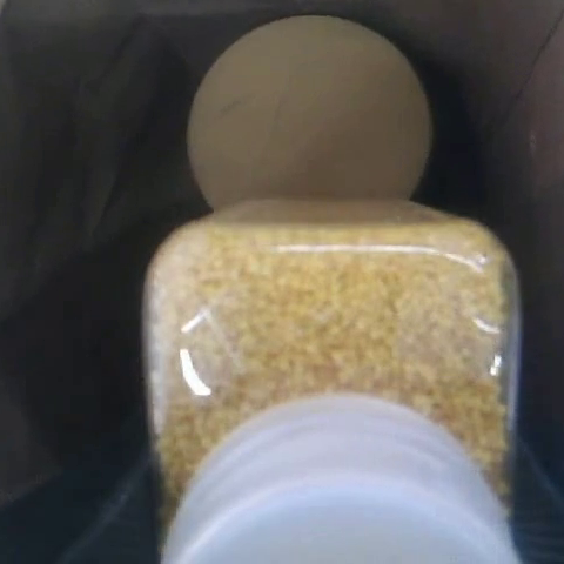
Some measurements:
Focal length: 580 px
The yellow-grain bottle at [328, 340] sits 0.048 m from the gripper's fingertips.
